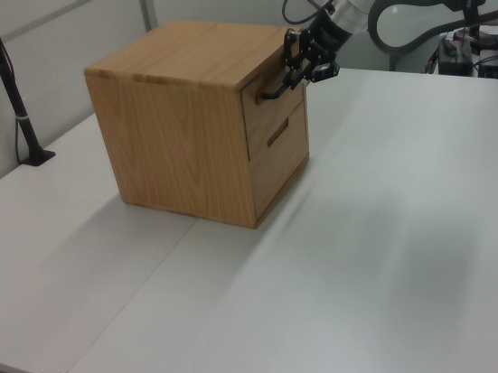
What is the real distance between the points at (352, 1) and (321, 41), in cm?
9.7
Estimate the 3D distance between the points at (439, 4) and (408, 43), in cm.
7.3
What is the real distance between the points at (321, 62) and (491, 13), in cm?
35.3
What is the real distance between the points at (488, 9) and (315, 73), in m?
0.38
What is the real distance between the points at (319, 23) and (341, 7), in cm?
6.0
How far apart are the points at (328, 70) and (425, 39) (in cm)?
25.8
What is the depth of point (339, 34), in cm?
102.0
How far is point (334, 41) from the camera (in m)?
1.03
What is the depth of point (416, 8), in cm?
86.0
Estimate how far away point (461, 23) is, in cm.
85.7
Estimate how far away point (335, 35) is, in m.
1.02
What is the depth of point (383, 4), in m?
0.88
